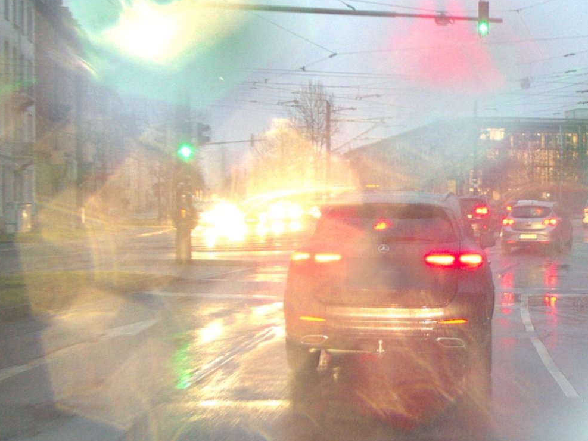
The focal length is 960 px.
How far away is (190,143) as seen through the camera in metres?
22.6

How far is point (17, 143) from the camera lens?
61.5m

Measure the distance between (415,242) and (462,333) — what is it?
2.55 ft

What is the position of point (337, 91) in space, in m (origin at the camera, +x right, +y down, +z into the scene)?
(0.35, -0.98, 7.66)

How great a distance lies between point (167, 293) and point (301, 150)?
8823 millimetres

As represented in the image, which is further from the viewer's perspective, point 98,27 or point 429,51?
point 98,27

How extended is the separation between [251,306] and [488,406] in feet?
6.59

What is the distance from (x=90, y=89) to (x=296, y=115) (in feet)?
143

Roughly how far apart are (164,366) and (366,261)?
7.96ft

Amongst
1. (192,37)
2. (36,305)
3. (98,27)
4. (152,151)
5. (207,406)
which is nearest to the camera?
(207,406)

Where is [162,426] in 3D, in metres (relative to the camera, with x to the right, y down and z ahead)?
(-0.91, 1.36, 6.86)

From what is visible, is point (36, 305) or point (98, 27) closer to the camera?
point (36, 305)

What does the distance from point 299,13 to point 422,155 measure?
16314mm

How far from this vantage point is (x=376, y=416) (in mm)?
7555

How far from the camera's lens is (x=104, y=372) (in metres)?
8.76

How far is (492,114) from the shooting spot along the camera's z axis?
24.9 ft

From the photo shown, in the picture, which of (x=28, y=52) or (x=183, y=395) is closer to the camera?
(x=183, y=395)

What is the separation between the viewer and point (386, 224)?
7.64m

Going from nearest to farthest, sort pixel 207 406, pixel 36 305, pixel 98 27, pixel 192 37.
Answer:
pixel 207 406
pixel 36 305
pixel 192 37
pixel 98 27

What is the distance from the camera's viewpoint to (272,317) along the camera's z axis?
25.3 ft

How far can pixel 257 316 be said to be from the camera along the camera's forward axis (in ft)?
25.2

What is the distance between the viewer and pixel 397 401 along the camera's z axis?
7557 mm

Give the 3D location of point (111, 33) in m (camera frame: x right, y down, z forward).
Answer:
(-9.57, -9.39, 52.07)
